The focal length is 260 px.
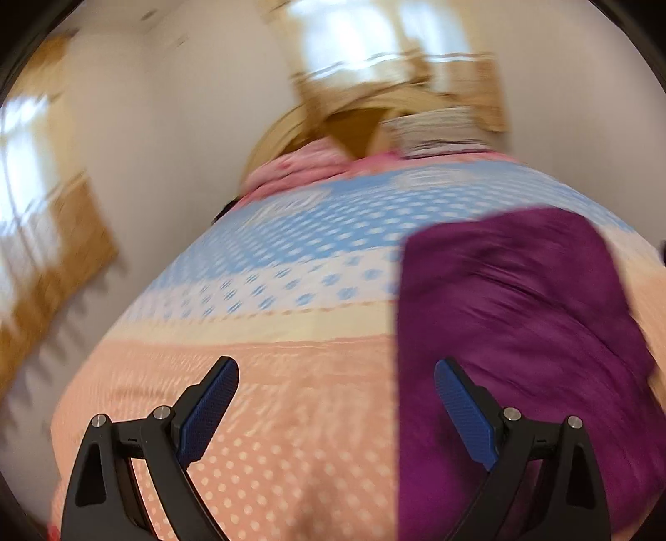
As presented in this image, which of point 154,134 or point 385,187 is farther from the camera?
point 154,134

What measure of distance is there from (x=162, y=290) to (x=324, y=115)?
4.645 ft

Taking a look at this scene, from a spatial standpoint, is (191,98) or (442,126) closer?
(442,126)

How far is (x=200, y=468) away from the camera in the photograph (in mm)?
197

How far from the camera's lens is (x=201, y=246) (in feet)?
2.748

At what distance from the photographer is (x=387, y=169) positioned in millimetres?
1089

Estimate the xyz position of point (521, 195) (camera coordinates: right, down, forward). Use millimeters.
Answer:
(533, -251, 552)

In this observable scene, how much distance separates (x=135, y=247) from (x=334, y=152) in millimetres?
1448

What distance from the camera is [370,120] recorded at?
1.394m

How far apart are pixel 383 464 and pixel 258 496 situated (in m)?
0.121

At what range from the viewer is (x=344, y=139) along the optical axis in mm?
1494

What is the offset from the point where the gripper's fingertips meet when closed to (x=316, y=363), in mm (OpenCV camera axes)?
(-21, 59, 161)

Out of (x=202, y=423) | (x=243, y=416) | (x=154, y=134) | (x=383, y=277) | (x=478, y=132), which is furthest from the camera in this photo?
(x=154, y=134)

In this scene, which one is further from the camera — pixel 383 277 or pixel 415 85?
pixel 415 85

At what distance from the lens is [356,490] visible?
160 millimetres

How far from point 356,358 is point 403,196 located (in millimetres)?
574

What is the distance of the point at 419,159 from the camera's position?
1.178 metres

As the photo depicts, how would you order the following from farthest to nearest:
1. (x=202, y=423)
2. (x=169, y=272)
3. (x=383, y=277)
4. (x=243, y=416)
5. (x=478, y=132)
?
1. (x=478, y=132)
2. (x=169, y=272)
3. (x=383, y=277)
4. (x=243, y=416)
5. (x=202, y=423)

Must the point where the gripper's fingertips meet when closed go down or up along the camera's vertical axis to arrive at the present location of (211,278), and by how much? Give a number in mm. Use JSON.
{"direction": "up", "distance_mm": 49}

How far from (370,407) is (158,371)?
0.353 metres

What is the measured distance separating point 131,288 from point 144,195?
2.234 ft

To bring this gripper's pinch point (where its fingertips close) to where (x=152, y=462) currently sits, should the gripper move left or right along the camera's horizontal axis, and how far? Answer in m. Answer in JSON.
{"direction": "left", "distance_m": 0.046}

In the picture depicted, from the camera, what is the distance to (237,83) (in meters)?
1.340

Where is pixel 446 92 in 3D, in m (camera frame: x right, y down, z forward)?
(0.731, -1.258, 1.203)

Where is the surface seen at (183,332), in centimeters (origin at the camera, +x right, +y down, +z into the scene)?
(-28.5, 9.2, 41.8)

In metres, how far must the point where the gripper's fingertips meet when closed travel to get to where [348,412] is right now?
0.134

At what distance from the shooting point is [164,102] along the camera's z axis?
141.7 centimetres
